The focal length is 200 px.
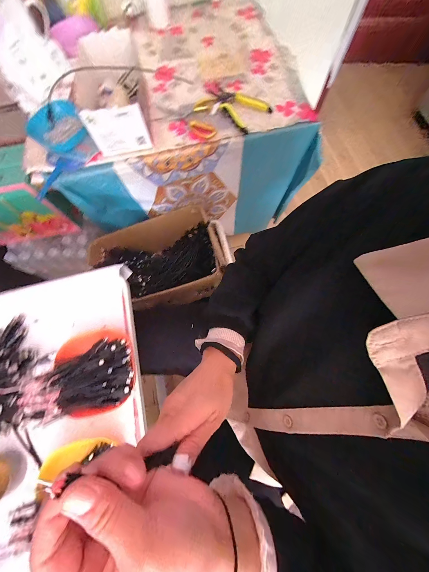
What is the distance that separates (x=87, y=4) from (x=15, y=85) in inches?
13.76

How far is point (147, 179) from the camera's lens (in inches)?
20.64

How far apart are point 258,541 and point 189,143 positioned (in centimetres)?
65.5

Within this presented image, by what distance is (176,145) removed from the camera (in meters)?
0.488

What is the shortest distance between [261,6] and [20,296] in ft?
3.218

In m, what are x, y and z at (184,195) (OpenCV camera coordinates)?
(-0.095, -0.284, 0.627)

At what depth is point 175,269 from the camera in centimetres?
69.7

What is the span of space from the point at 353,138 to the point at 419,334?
143.2 cm

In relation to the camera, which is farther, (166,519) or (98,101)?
(98,101)

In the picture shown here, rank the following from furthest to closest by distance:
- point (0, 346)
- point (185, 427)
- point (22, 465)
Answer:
point (0, 346) > point (22, 465) > point (185, 427)

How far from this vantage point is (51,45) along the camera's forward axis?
1.581 ft

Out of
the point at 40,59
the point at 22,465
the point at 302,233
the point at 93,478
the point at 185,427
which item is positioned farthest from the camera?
the point at 40,59

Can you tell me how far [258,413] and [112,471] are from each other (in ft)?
0.673

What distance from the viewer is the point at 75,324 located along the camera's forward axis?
1.326ft

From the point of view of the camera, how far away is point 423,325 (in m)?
0.124

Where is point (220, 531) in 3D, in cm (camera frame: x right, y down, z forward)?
(0.4, 18.0, 14.6)

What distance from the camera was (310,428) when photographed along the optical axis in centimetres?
21.5

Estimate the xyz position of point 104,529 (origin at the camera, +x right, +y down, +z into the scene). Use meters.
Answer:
(-0.063, 0.140, 0.115)

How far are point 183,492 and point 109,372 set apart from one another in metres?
0.239

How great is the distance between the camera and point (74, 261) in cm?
81.8

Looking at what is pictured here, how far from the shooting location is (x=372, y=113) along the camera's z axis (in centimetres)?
101.0

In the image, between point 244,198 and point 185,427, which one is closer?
point 185,427

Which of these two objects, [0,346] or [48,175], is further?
[48,175]
